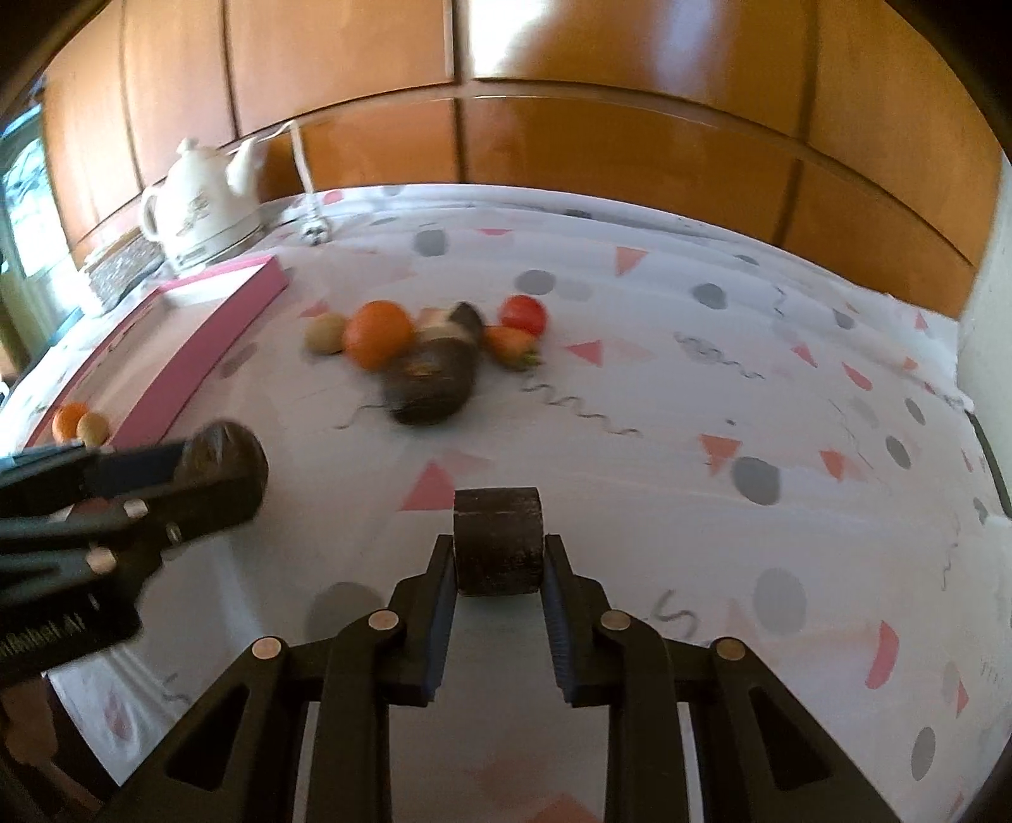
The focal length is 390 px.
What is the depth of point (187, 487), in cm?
8.7
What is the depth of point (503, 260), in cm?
28.9
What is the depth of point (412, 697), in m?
0.063
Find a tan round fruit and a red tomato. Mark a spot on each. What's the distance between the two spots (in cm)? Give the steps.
Tan round fruit: pixel (324, 332), depth ≈ 20.8 cm
Red tomato: pixel (525, 313), depth ≈ 21.5 cm
Gap across the image ≈ 11.8 cm
Depth gap = 21.5 - 20.8 = 0.7 cm
Total distance = √(gap across the image² + depth gap²) = √(11.8² + 0.7²) = 11.8 cm
